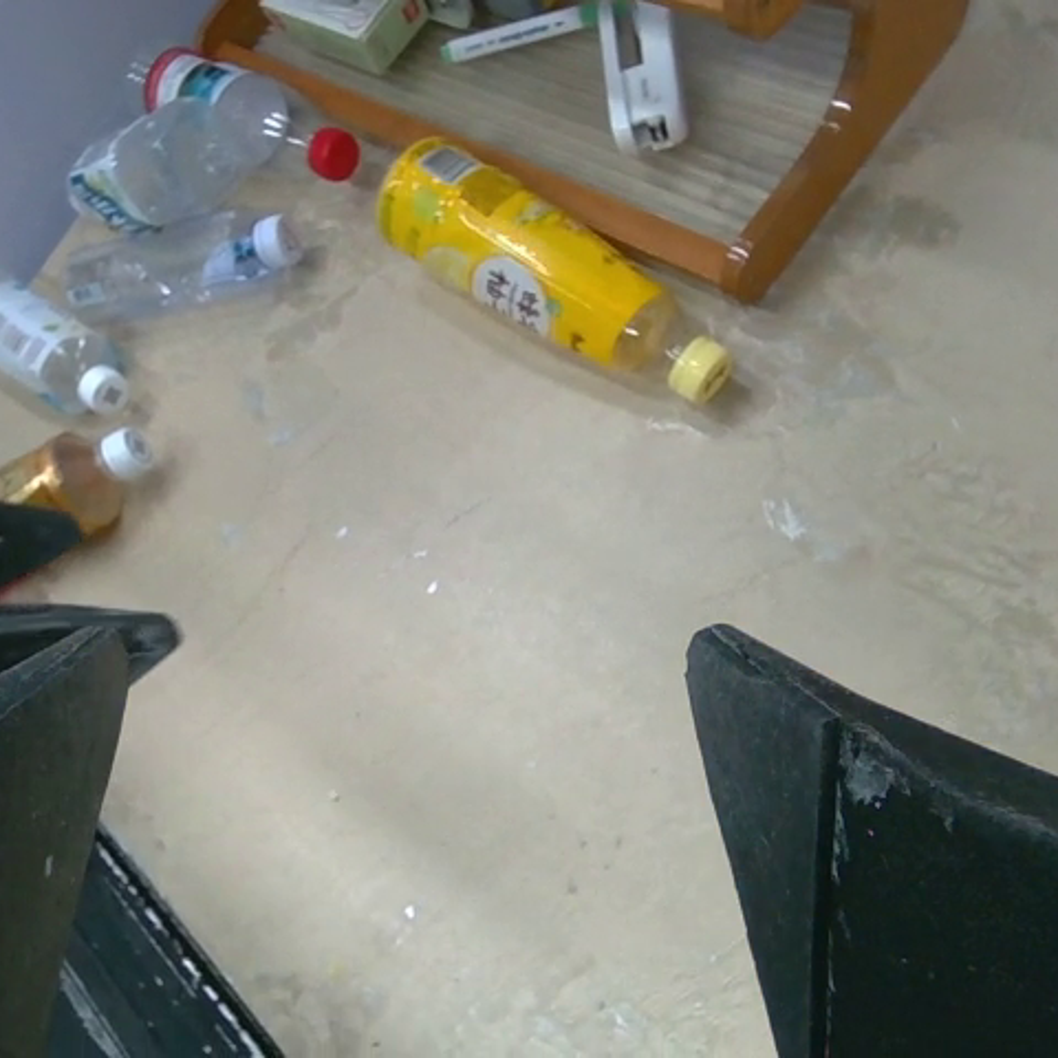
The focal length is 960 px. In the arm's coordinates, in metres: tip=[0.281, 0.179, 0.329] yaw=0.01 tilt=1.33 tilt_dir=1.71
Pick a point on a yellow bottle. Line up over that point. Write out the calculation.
Yellow bottle: at (530, 274)
Where the gripper would land: (746, 836)
Offset right in the image ≈ -0.058 m
Offset up in the image ≈ 0.271 m
Image right, in the arm's axes = (cos(yaw), sin(yaw)) = (cos(0.01), sin(0.01)) = (1.000, 0.010)
Image up, in the arm's axes = (-sin(yaw), cos(yaw)) = (-0.010, 1.000)
Move = offset right * image right + offset up * image up = -0.058 * (1.000, 0.010) + 0.271 * (-0.010, 1.000) = (-0.061, 0.270) m
Target = tip + move = (0.281, 0.179) + (-0.061, 0.270) = (0.220, 0.449) m
Distance to move = sqrt((-0.061)^2 + 0.270^2) = 0.277 m
Already lined up (within 0.02 m)? 0.277 >= 0.02, so no
